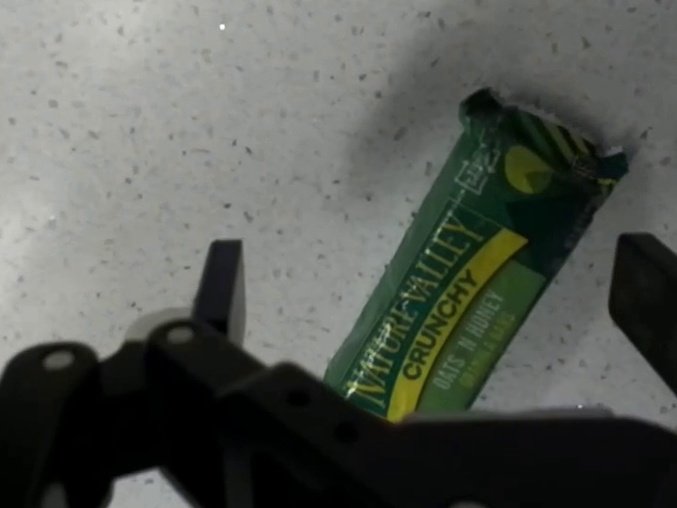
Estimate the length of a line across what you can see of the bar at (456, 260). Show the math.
True size ≈ 4.0 cm
Edge pixels: (404, 234), (536, 301)
Size in pixels = √((536 − 404)² + (301 − 234)²) = 148 px
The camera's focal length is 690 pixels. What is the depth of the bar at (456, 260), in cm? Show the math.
Distance = focal length × true size / size in pixels = 690 × 4.0 / 148 = 18.6 cm
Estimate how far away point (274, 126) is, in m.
0.205
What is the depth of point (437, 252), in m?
0.188
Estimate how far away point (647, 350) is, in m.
0.146
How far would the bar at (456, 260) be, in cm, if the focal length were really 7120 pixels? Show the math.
Distance = focal length × true size / size in pixels = 7120 × 4.0 / 148 = 192.4 cm
